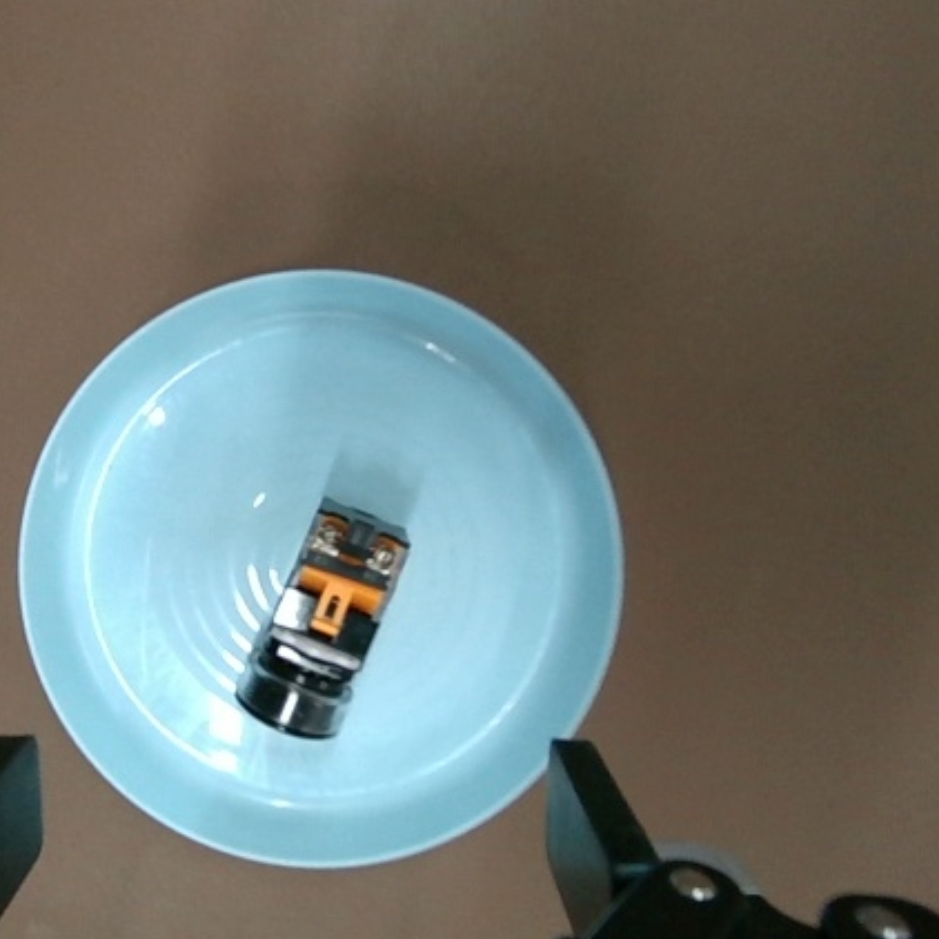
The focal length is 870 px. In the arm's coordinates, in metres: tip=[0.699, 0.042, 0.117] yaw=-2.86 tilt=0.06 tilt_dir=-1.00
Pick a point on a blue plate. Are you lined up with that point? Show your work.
Blue plate: pixel (277, 394)
Spot straight below the gripper: (319, 669)
Offset right in the image: about -0.013 m
Offset up in the image: about 0.080 m
Image right, in the arm's axes = (cos(yaw), sin(yaw)) = (cos(-2.86), sin(-2.86)) = (-0.961, -0.278)
Image up, in the arm's axes = (-sin(yaw), cos(yaw)) = (0.278, -0.961)
Move = offset right * image right + offset up * image up = -0.013 * (-0.961, -0.278) + 0.080 * (0.278, -0.961) = (0.035, -0.073) m
Goal = tip + move = (0.699, 0.042) + (0.035, -0.073) = (0.734, -0.031) m
Distance to move = sqrt(0.035^2 + (-0.073)^2) = 0.081 m
Lined up (within 0.02 m)? 0.081 >= 0.02, so no
